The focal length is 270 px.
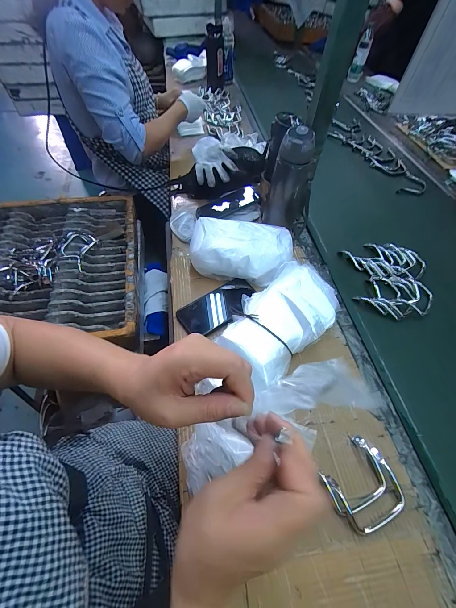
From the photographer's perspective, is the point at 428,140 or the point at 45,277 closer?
the point at 45,277

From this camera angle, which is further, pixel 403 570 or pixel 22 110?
pixel 22 110

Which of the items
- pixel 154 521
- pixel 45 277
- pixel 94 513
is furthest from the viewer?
pixel 45 277

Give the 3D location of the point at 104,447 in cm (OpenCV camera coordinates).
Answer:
(-19.9, 23.1, 43.8)

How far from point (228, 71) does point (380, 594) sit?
1.65 m

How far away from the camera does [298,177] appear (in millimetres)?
574

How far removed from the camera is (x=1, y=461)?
0.649ft

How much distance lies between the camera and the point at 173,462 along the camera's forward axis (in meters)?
0.45

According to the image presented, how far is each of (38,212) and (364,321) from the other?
0.99 meters

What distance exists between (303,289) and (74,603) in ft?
1.52

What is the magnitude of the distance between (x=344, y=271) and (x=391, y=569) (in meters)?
0.51

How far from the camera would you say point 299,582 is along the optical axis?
1.074 ft

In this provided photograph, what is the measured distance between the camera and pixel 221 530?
7.08 inches

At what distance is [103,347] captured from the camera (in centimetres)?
29.2

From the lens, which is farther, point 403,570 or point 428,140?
point 428,140

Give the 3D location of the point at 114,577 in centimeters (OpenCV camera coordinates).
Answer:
(-11.9, 28.6, 28.5)

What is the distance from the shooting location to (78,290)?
69.5 centimetres

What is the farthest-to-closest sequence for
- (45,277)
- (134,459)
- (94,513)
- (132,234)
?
(132,234), (45,277), (134,459), (94,513)

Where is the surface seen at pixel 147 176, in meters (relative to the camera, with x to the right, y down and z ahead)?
(-0.276, -0.434, 0.929)

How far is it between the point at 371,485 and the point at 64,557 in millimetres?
382

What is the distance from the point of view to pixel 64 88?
0.76 m

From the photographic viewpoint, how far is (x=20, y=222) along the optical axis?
818 millimetres

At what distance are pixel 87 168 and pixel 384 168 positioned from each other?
6.885 ft
